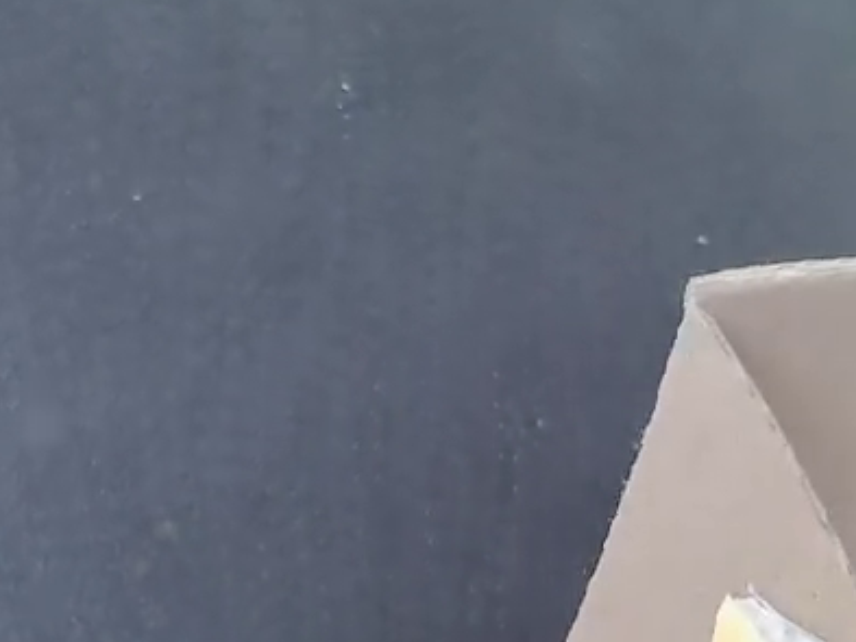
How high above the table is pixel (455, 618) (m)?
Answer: Pixel (455, 618) is 0.000 metres above the table.
